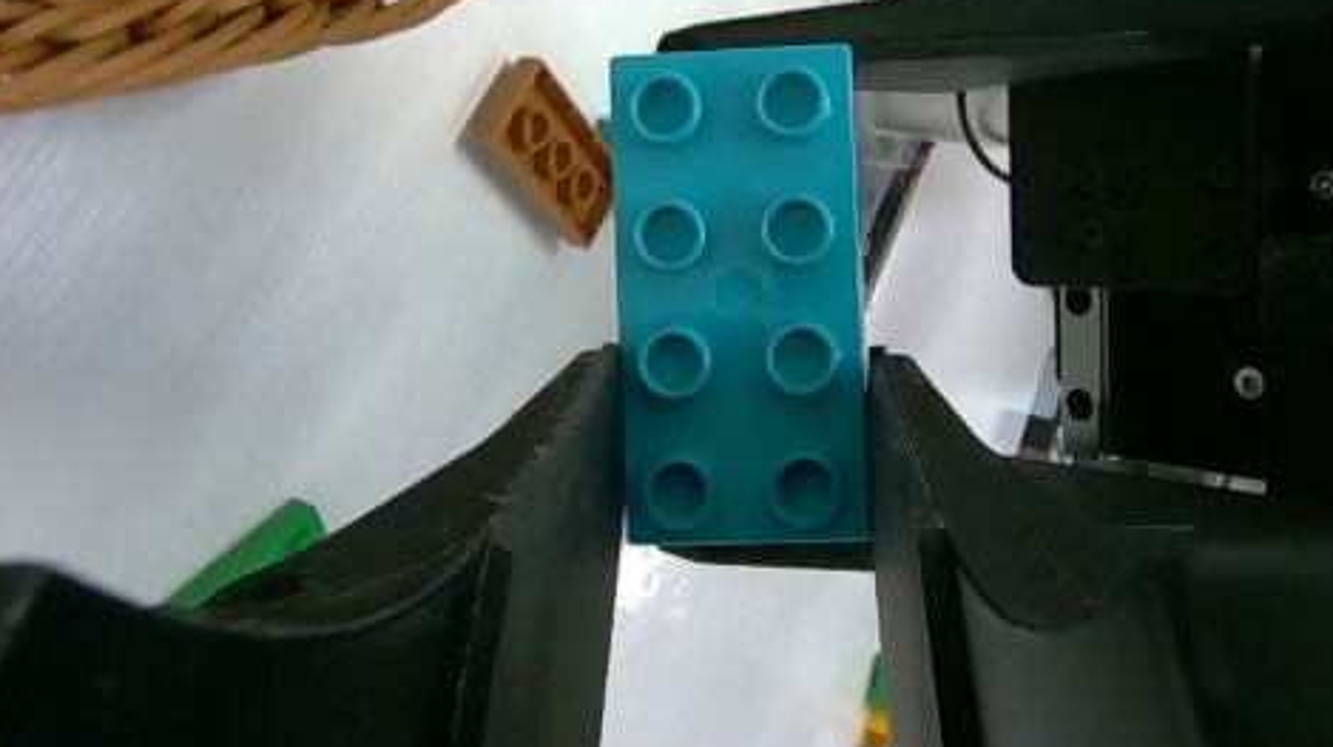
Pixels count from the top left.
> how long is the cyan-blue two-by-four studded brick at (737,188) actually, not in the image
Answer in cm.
~6.2 cm.
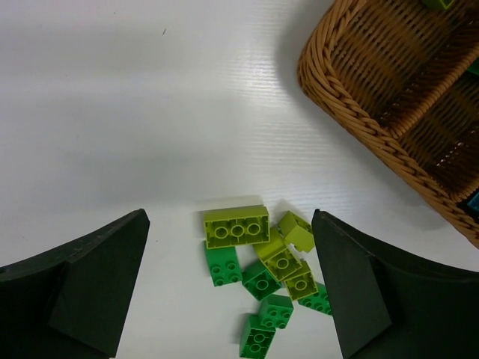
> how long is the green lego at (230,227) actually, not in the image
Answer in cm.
~6.4 cm.
